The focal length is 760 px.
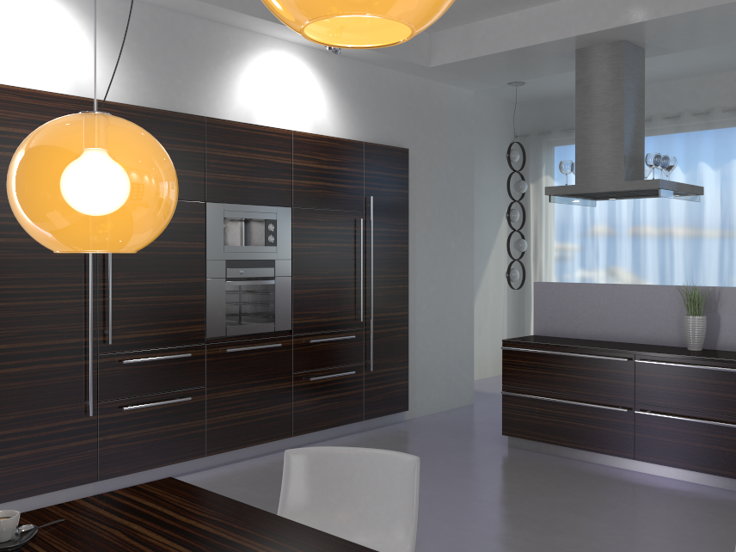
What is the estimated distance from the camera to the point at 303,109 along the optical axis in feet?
20.0

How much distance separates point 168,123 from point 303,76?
1378 mm

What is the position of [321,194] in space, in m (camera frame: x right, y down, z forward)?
(-0.38, -0.66, 6.16)

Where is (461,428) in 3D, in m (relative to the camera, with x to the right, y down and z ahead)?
(0.82, 1.34, 6.72)

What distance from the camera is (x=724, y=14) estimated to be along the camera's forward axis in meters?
5.23

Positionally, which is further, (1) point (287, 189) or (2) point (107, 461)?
(1) point (287, 189)

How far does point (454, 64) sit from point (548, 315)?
233 cm

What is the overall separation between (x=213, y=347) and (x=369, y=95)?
265cm

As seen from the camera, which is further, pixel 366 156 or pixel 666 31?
pixel 366 156

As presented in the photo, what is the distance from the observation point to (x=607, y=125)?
235 inches

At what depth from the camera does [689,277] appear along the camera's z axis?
8.37m

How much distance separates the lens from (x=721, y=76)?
8.18 m

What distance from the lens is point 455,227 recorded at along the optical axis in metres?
7.57

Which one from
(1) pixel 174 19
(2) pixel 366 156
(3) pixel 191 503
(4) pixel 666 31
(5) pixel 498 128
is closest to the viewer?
(3) pixel 191 503

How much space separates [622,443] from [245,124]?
3554 millimetres

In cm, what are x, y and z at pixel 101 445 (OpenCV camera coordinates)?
(-168, 107, 484)

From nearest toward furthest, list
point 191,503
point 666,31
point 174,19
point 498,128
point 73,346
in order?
1. point 191,503
2. point 73,346
3. point 174,19
4. point 666,31
5. point 498,128

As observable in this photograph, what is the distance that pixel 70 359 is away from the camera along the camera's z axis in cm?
469

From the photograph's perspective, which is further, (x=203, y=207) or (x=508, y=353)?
(x=508, y=353)

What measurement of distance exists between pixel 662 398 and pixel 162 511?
12.9 feet

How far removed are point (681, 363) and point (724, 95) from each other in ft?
14.3

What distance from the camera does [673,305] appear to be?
220 inches

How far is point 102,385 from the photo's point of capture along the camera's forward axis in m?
4.85
